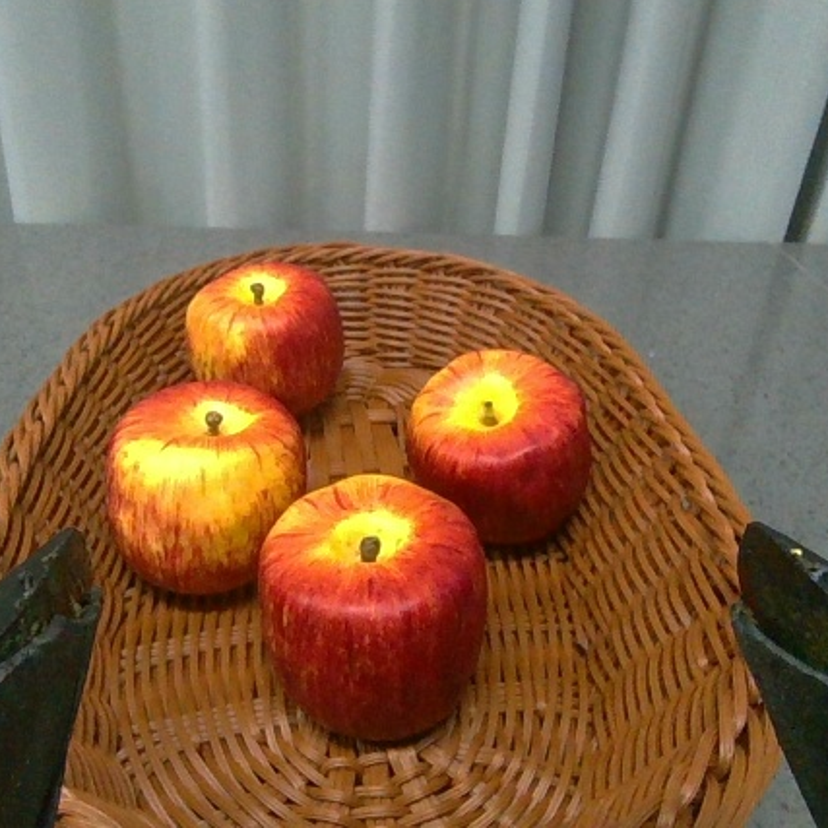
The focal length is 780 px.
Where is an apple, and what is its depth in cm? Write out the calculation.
Position in the image: (371, 576)
Endpoints: (372, 476), (372, 739)
Apparent size = 739 − 476 = 263 px
Actual size ≈ 7.4 cm
Depth = focal length × actual size ÷ apparent size = 780 × 7.4 ÷ 263 = 21.9 cm
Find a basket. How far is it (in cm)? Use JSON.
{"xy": [611, 710], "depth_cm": 22.8}
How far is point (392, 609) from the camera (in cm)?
19.8
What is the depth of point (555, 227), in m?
0.661
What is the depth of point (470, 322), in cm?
39.8
